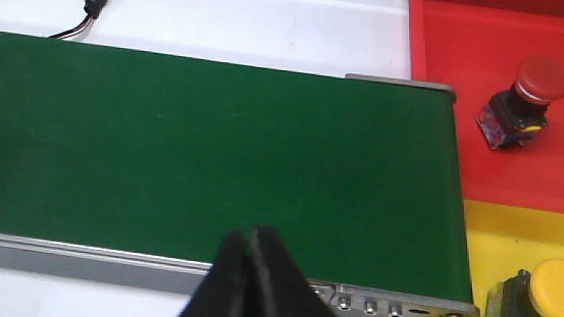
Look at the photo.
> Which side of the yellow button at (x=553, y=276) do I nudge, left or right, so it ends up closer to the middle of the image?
right
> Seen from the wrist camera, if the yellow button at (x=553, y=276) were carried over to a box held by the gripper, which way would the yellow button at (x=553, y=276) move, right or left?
left
